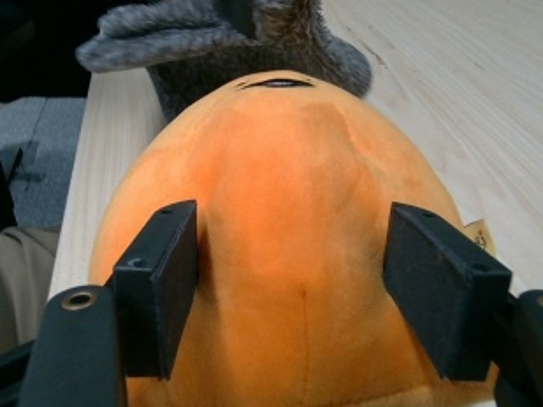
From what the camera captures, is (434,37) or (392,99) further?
(434,37)

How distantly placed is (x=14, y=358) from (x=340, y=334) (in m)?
0.066

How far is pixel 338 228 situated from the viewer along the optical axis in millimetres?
94

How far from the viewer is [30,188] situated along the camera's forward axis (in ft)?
3.850

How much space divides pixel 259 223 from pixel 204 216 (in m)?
0.016

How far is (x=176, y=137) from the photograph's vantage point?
125 mm

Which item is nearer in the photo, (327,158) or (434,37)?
(327,158)

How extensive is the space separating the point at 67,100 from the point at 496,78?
1.608 metres

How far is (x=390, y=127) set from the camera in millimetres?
134

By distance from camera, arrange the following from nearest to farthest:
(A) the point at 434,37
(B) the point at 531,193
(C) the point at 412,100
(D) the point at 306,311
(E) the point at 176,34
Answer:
(D) the point at 306,311, (E) the point at 176,34, (B) the point at 531,193, (C) the point at 412,100, (A) the point at 434,37

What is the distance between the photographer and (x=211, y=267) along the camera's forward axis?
0.094 m

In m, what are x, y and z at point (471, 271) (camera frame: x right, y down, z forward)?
(0.034, 0.012, 0.067)

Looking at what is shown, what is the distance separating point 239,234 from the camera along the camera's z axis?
93 millimetres

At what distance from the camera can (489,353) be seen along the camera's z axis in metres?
0.070

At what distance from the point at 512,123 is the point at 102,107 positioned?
31.4cm

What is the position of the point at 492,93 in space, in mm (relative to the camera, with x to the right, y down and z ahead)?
(179, -89, 316)

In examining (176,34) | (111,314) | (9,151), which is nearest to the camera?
(111,314)

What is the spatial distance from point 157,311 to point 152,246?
0.013m

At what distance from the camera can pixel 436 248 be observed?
7.6cm

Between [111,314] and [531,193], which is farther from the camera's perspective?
[531,193]

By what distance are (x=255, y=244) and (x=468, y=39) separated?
401 millimetres

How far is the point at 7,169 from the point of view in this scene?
122.4cm

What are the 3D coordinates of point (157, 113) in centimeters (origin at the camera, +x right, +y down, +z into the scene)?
(-9.0, -7.1, 29.7)
